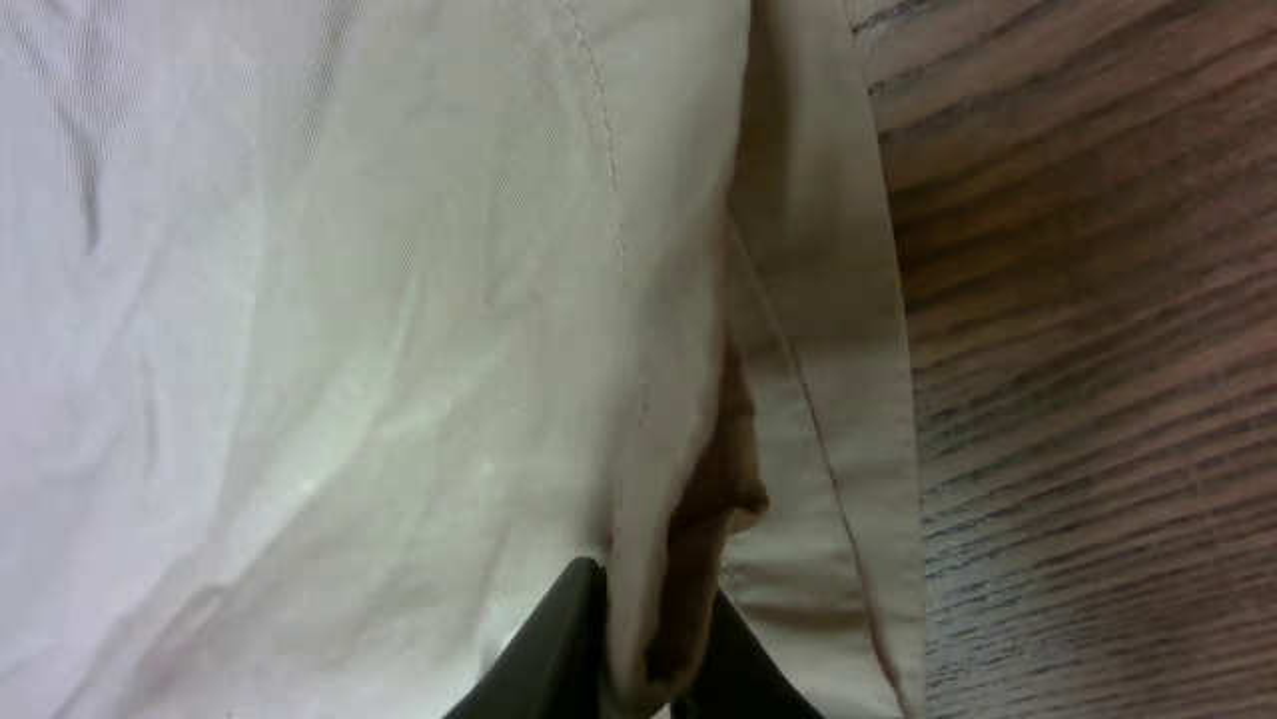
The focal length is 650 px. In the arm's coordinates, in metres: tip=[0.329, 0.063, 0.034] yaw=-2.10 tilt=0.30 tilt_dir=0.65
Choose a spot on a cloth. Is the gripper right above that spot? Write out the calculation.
Cloth: at (366, 218)
Spot straight below the gripper: (685, 475)
Error right in the image ≈ -0.072 m
Error up in the image ≈ 0.048 m
Image right, in the arm's axes = (cos(yaw), sin(yaw)) = (cos(-2.10), sin(-2.10)) = (-0.505, -0.863)
Image up, in the arm's axes = (-sin(yaw), cos(yaw)) = (0.863, -0.505)
Move = error right · image right + error up · image up = -0.072 · (-0.505, -0.863) + 0.048 · (0.863, -0.505) = (0.078, 0.038) m
New position = tip + move = (0.329, 0.063) + (0.078, 0.038) = (0.407, 0.101) m
Distance to move = √(0.078² + 0.038²) = 0.087 m
Lined up (within 0.02 m)? 0.087 ≥ 0.02, so no
